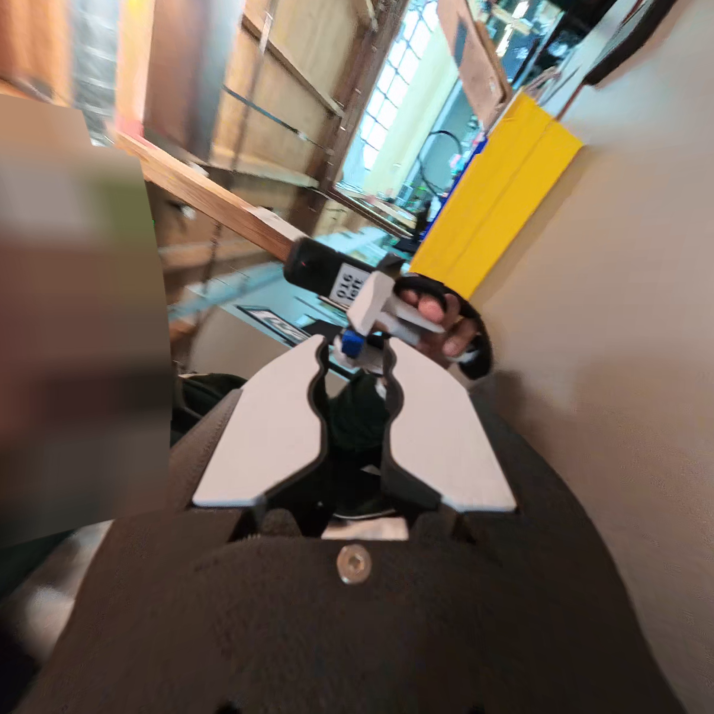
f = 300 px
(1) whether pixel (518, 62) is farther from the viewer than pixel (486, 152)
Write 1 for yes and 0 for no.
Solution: 1
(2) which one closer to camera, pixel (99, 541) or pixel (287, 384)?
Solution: pixel (287, 384)
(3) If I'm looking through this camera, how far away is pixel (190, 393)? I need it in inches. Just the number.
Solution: 15.8
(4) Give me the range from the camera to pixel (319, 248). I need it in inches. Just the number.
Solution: 10.8
